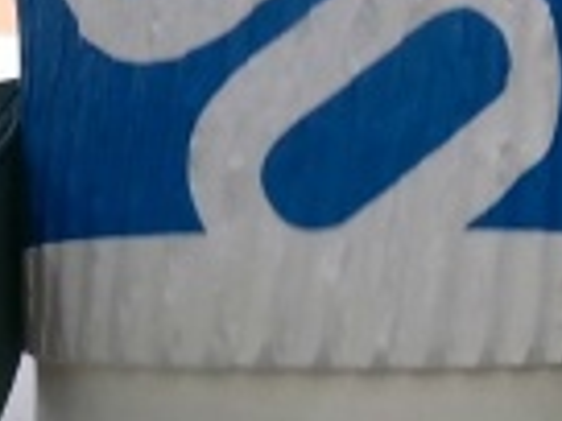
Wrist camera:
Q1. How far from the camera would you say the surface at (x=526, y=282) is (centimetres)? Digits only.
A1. 7.9

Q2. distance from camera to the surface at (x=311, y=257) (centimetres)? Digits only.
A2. 7.6

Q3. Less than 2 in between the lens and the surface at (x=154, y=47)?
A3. Nope.

